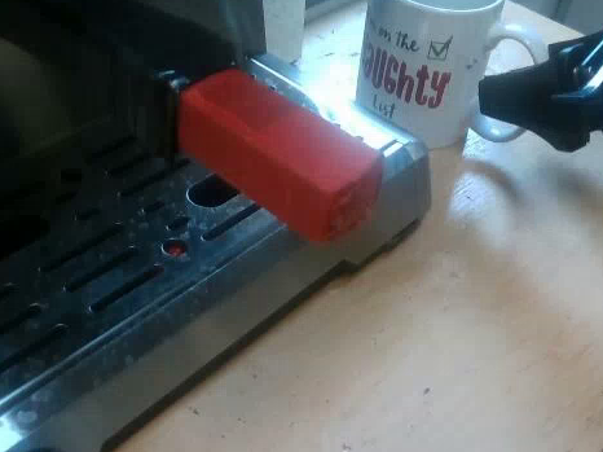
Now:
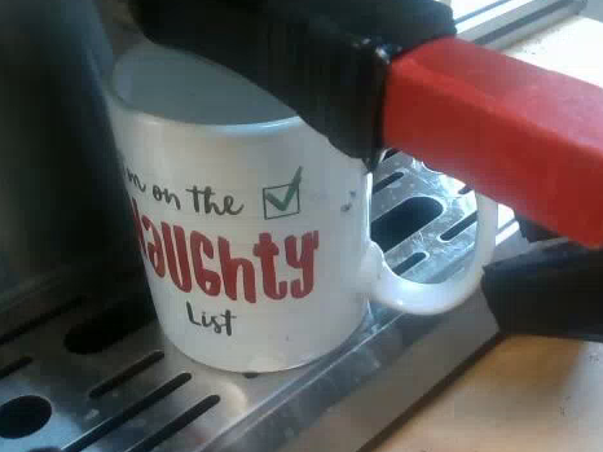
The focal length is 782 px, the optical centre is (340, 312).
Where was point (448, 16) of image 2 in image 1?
[230, 51]
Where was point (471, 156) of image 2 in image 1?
[237, 169]
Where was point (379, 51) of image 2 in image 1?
[172, 82]
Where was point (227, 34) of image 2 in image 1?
[56, 44]
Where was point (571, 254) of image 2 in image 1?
hidden
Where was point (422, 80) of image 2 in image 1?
[202, 108]
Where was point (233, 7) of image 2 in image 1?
[60, 24]
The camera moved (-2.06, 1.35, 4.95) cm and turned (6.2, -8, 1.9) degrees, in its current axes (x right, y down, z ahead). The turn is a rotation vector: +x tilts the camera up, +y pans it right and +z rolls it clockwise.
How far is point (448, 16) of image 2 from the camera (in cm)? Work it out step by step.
Same point in image 1: (230, 51)
Lens distortion: small
With the camera's turn undone = (230, 51) rotated by (-6.2, 8, -1.9) degrees = (335, 146)
Shift in y = 146 - 16 = 130 px
Pixels from centre = 146 - 312 = -166 px
Depth = (focal length * move down - pixels from centre * move ahead) / shift = (782 * 1.35 - (-166) * 4.95) / 130 = (1055.7 - (-821.7)) / 130 = 1877.4 / 130 = 14.4 cm
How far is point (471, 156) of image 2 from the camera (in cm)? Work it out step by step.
Same point in image 1: (237, 169)
Lens distortion: small
With the camera's turn undone = (237, 169) rotated by (-6.2, 8, -1.9) degrees = (344, 258)
Shift in x = 344 - 471 = -127 px
Pixels from centre = 344 - 340 = 4 px
Depth = (focal length * move right - pixels from centre * move ahead) / shift = (782 * (-2.06) - 4 * 4.95) / (-127) = (-1610.92 - 19.8) / (-127) = -1630.72 / (-127) = 12.8 cm
